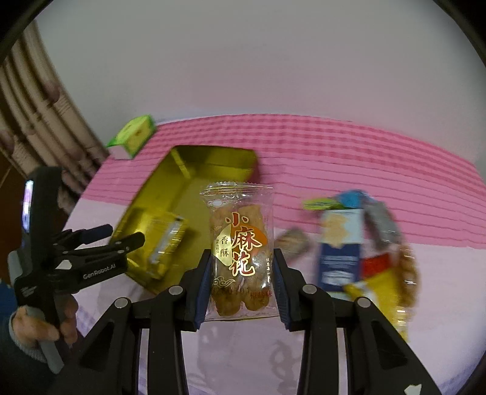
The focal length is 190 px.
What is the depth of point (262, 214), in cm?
12.0
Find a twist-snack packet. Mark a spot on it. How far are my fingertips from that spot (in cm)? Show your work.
Where the fingertips would meet: at (244, 256), depth ≈ 12.9 cm
Twist-snack packet: at (242, 214), depth ≈ 11.9 cm
Forward = object depth - fingertip depth = 11.9 - 12.9 = -1.0 cm
Right of the fingertips ≈ -0.2 cm
Down from the fingertips ≈ -3.1 cm
Total distance = √(forward² + right² + down²) = √((-1.0)² + (-0.2)² + (-3.1)²) = 3.3 cm
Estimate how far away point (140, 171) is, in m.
0.389
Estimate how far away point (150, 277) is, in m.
0.225
